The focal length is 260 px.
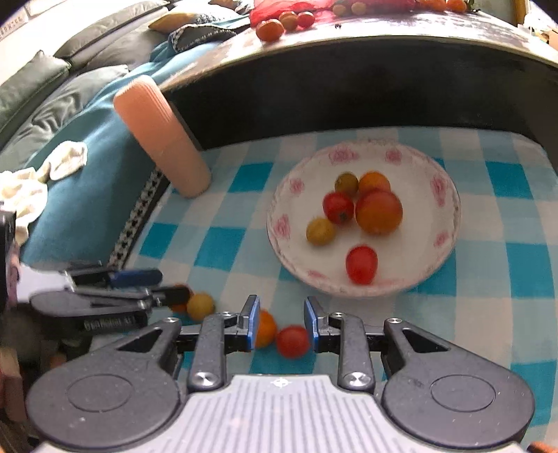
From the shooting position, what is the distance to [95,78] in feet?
1.963

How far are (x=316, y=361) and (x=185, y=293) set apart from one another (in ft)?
0.425

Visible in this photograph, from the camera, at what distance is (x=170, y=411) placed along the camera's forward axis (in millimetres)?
39

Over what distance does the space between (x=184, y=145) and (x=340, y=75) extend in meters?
0.213

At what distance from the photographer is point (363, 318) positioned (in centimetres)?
20.1

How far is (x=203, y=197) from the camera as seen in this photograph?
0.359 meters

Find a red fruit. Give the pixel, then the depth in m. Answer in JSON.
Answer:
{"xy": [293, 340], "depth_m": 0.191}

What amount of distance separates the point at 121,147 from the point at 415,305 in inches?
16.06

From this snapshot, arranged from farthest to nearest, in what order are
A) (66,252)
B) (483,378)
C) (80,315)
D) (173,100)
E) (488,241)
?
(173,100), (66,252), (488,241), (80,315), (483,378)

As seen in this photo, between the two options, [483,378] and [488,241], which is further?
[488,241]

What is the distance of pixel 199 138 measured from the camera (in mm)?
415

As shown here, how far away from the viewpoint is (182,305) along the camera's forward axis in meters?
0.233

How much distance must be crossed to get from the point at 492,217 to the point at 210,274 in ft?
1.011

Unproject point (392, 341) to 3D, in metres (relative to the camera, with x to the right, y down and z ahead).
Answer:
(0.037, 0.033, 0.077)

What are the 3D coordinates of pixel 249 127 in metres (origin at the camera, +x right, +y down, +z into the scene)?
(-0.046, -0.175, 0.367)

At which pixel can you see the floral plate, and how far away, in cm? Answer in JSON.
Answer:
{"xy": [443, 240], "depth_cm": 18.2}

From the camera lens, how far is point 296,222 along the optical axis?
0.859ft

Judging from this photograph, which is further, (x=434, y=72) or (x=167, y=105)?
(x=167, y=105)

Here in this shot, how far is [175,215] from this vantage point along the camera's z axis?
357 mm
